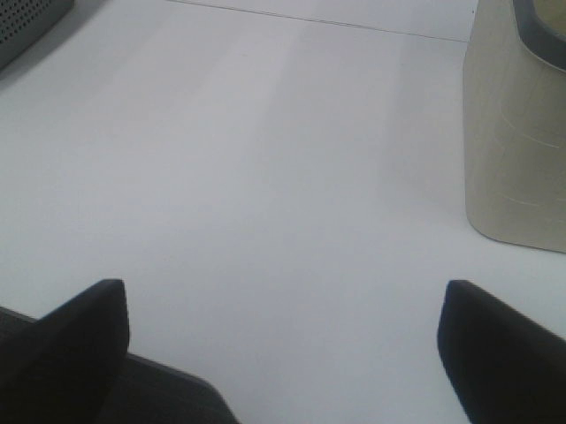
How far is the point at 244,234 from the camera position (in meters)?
0.44

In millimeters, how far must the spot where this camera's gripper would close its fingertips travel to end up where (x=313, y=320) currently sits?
268

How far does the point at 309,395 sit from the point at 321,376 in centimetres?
1.7

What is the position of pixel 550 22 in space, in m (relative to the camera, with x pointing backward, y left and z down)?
(-0.555, -0.332, -0.217)

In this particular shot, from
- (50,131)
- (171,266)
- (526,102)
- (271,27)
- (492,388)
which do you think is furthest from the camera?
(271,27)

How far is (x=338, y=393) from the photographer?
33.9 cm

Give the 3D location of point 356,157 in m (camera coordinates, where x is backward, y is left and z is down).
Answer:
(-0.503, -0.084, -0.045)

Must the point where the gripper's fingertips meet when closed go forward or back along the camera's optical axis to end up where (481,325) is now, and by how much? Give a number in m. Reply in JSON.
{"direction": "back", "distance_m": 0.021}

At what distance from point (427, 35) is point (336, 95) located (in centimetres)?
19.7

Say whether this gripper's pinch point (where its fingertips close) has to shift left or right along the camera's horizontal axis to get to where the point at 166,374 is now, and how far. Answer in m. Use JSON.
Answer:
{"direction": "left", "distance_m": 0.091}

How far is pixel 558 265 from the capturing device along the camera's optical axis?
16.04 inches

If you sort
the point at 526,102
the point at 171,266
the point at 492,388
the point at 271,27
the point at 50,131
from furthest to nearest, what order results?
the point at 271,27 → the point at 50,131 → the point at 171,266 → the point at 526,102 → the point at 492,388

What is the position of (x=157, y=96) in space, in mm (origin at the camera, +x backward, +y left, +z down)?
(-581, 164, -131)

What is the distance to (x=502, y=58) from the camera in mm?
348

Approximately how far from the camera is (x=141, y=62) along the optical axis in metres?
0.63

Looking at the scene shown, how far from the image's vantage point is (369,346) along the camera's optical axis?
1.187 ft

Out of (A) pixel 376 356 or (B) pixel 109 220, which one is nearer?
(A) pixel 376 356

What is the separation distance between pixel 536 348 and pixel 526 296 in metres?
0.35

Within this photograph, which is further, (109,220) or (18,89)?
(18,89)

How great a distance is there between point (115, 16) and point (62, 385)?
747 mm

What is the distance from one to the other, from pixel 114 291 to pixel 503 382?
0.296 ft

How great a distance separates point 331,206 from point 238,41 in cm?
34.1

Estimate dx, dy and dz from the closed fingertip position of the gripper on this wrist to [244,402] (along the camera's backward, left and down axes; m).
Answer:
(-0.216, 0.029, 0.124)

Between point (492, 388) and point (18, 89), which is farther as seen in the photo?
point (18, 89)

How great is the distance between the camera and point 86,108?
1.866 feet

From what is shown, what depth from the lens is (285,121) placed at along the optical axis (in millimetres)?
545

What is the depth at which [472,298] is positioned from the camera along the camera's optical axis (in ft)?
0.35
